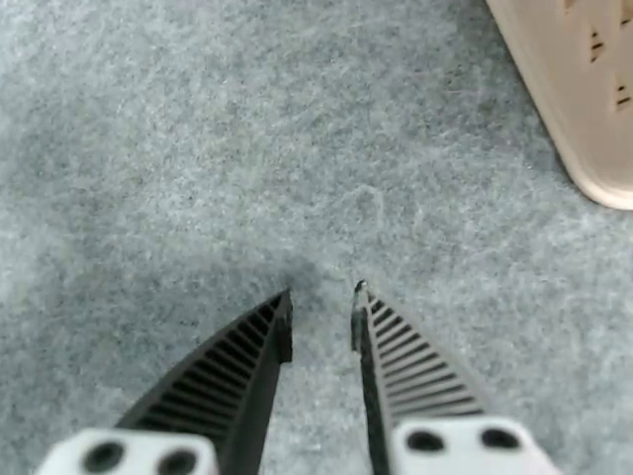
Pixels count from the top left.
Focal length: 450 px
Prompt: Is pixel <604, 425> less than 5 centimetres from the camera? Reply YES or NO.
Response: NO

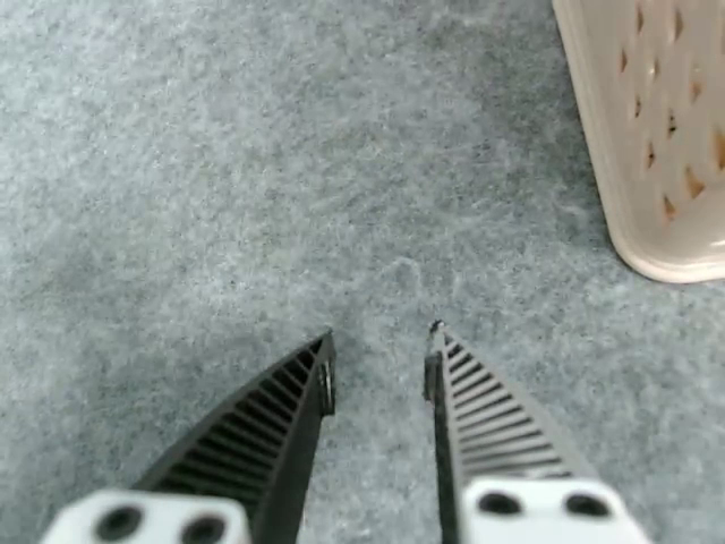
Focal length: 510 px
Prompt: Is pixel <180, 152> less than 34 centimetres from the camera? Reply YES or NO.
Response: YES

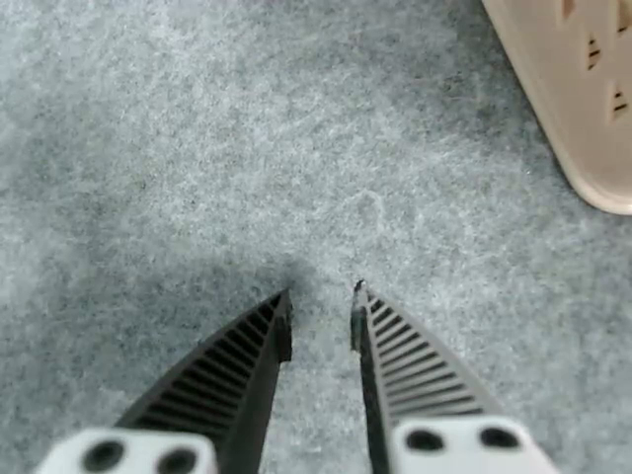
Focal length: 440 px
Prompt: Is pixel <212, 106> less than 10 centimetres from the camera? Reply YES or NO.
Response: NO

